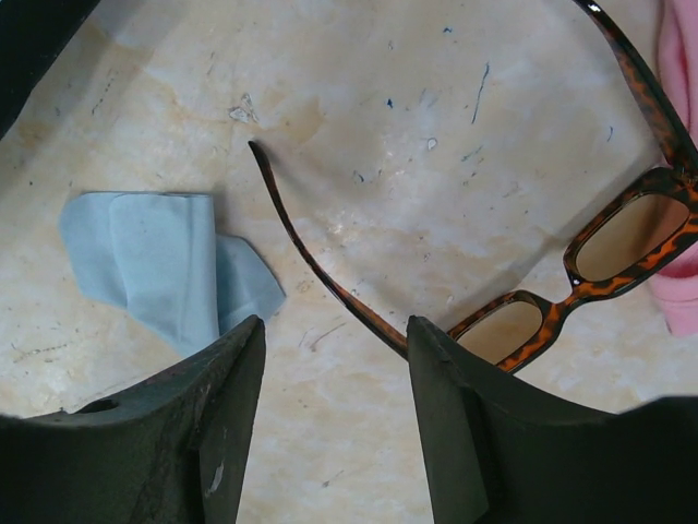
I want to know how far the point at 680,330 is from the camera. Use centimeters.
22.6 cm

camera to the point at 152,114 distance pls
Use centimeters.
17.6 cm

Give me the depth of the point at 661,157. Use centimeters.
20.1 cm

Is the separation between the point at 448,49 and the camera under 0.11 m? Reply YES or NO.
NO

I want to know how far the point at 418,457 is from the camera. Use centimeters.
28.8 cm

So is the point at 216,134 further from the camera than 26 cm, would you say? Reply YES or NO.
NO

